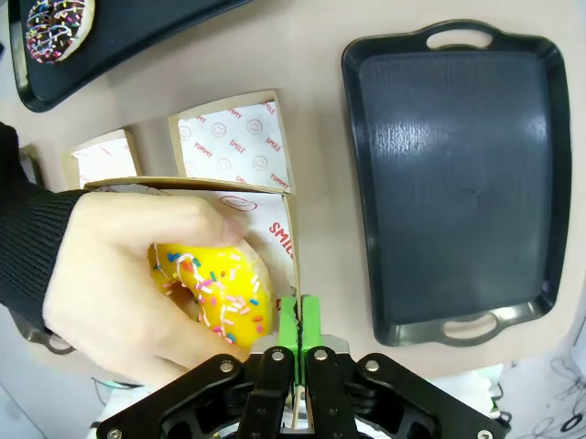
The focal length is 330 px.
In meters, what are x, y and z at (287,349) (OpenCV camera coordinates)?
(-0.002, 0.045, 0.115)

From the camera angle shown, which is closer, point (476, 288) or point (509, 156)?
point (509, 156)

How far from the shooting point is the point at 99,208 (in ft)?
0.458

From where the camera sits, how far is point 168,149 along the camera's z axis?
15.68 inches

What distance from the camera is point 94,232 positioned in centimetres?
13.8

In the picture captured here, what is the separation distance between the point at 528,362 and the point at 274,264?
201.4 cm

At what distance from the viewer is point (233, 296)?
6.34 inches

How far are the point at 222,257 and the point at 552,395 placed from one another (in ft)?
8.140

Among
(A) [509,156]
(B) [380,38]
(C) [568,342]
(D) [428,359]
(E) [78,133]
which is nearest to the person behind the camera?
(B) [380,38]

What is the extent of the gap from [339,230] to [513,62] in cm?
31.0

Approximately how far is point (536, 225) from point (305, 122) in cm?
33.7

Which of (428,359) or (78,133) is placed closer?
(78,133)

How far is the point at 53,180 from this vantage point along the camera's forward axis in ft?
1.430

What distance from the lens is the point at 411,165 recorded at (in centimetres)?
36.5

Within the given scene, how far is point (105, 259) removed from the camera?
13.8cm

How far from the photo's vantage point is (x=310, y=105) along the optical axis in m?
0.363

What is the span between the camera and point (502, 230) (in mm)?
375

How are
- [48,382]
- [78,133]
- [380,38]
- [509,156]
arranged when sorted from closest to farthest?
[380,38] < [509,156] < [78,133] < [48,382]

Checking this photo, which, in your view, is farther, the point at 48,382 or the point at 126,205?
the point at 48,382

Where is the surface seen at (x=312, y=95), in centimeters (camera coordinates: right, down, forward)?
(2.2, -14.9, 35.9)

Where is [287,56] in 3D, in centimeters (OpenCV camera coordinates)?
(-0.6, -19.4, 34.6)

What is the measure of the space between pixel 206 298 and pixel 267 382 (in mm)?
80

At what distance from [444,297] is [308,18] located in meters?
0.395
